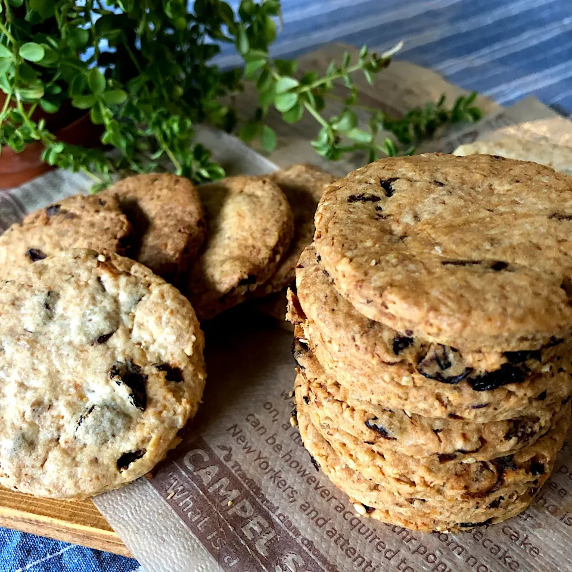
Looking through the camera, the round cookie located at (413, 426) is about 0.19 m away.
